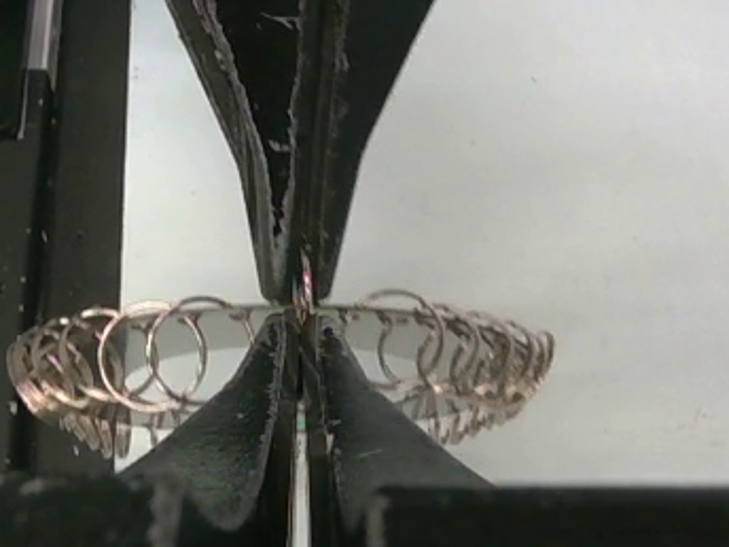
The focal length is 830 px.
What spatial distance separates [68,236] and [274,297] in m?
0.24

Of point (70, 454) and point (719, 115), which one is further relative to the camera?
point (719, 115)

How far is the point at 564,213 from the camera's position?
415 millimetres

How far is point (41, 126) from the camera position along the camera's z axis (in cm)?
39.3

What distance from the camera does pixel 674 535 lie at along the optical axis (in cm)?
3.4

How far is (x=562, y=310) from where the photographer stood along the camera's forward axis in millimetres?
392

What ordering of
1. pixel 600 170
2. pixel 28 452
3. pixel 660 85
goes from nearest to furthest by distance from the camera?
pixel 28 452
pixel 600 170
pixel 660 85

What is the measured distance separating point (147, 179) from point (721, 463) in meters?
0.29

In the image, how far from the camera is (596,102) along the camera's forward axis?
17.55 inches

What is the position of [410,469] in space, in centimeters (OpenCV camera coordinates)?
(0.4, 1.9, 8.1)

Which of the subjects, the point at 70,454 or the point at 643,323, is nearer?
the point at 70,454

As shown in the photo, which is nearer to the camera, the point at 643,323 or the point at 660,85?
the point at 643,323

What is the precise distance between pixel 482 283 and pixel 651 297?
0.08 m

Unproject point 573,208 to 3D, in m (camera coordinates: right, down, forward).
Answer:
(0.103, -0.032, 0.416)

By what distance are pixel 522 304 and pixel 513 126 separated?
0.327ft

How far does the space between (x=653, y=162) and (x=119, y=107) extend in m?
0.28

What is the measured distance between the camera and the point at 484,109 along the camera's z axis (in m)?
0.43

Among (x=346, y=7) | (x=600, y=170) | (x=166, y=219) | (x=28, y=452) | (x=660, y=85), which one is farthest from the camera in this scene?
(x=660, y=85)

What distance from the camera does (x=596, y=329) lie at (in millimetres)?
391

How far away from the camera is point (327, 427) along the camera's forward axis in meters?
0.09

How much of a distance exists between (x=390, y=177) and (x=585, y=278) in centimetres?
10.5

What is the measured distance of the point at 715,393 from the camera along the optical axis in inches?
15.21

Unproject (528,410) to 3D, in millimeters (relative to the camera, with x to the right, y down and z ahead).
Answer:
(71, 59, 370)
